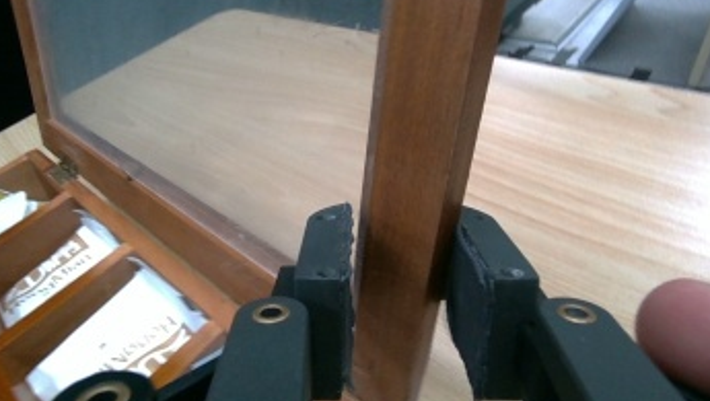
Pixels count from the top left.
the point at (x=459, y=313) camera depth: 8.6 centimetres
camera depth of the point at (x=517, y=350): 7.5 centimetres
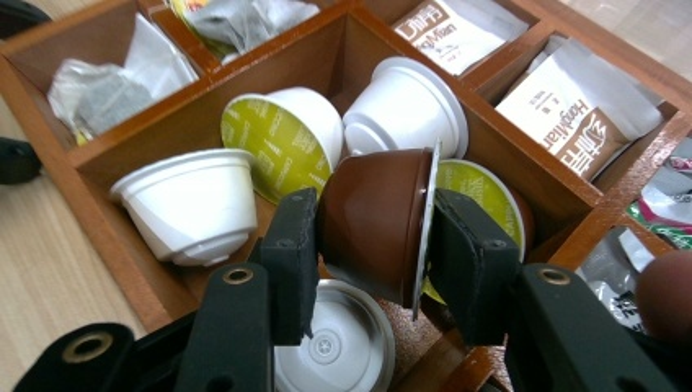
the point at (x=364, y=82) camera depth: 16.7 centimetres
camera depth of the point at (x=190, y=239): 11.7 centimetres
